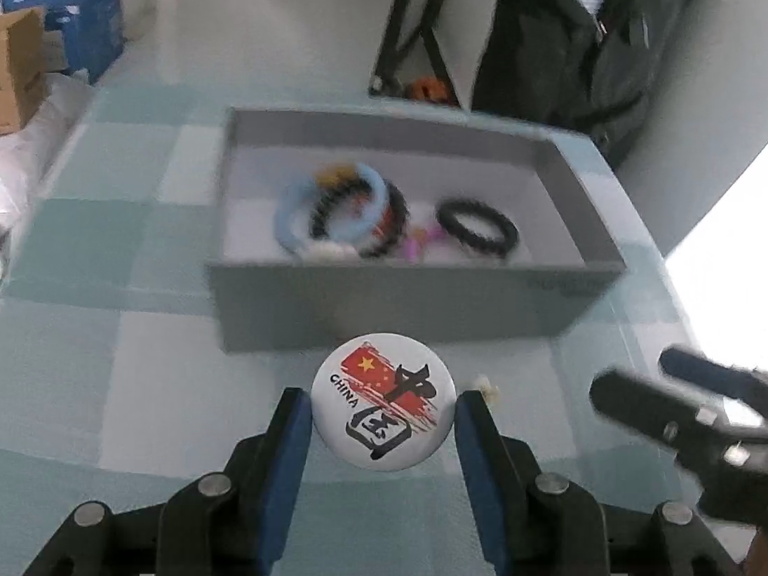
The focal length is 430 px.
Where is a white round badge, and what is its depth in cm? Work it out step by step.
Location: (385, 405)
Edges: (375, 333), (394, 471)
Size in pixels = √((394 - 375)² + (471 - 333)²) = 139 px
Actual size ≈ 4.1 cm
Depth = focal length × actual size / size in pixels = 430 × 4.1 / 139 = 12.7 cm
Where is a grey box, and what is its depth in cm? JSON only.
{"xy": [416, 304], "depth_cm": 17.1}
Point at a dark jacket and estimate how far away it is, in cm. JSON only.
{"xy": [613, 23], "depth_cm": 32.8}
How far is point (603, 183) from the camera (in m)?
0.330
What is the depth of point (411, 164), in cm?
23.1
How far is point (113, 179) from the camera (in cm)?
21.7
